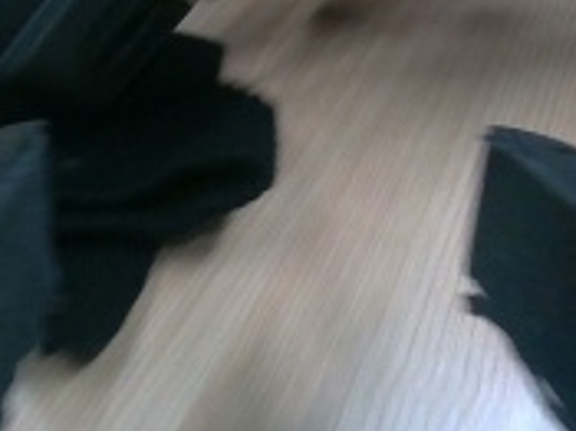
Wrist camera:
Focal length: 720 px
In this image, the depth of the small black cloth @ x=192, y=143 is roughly 177 mm.
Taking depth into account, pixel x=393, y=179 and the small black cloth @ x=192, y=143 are 54 mm apart.
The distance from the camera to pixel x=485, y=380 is 161 mm.
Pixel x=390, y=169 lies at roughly 194 mm from the camera.
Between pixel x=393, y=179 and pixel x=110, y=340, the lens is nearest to pixel x=110, y=340.
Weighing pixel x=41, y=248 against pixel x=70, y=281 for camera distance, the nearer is pixel x=41, y=248.
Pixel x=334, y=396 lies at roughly 153 mm from the camera.
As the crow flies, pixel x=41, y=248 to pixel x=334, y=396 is 81 mm.
